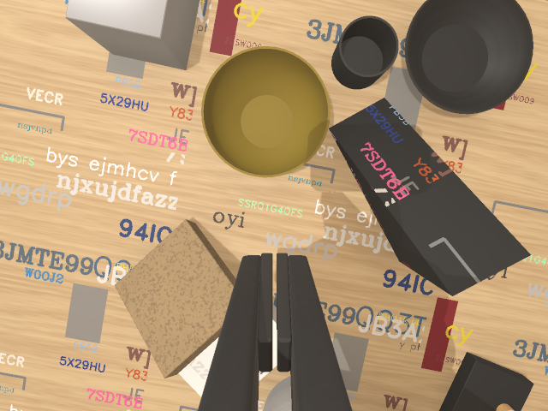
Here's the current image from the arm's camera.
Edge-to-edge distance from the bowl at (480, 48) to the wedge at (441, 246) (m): 0.02
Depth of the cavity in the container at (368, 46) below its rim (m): 0.03
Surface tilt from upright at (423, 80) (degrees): 51
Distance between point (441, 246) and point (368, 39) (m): 0.16
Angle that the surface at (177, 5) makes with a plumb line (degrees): 0
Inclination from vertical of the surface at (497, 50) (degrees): 52
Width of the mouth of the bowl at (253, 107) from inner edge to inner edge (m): 0.08
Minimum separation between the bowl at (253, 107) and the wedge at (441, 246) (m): 0.02
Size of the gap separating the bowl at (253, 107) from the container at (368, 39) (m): 0.02
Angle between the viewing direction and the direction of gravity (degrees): 4
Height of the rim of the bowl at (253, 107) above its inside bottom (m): 0.04
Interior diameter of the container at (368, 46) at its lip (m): 0.04
